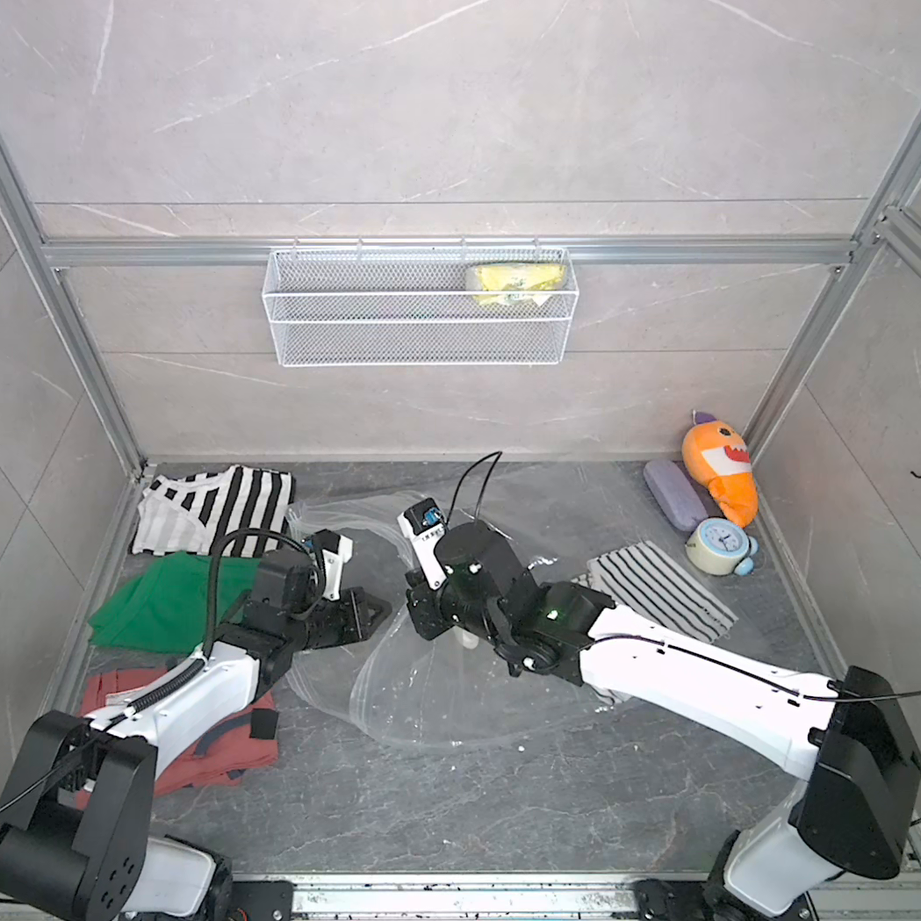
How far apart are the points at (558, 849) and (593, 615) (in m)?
0.41
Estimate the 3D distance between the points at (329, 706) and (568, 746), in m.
0.34
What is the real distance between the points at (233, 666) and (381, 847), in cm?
36.1
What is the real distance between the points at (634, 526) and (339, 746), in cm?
61.1
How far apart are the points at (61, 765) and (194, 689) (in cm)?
11.2
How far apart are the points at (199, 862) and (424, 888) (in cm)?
29.5
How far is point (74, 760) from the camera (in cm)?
48.2
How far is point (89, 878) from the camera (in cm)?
42.3
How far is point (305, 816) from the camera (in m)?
0.82
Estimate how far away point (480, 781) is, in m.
0.85
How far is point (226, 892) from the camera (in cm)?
67.4
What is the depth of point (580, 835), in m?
0.81
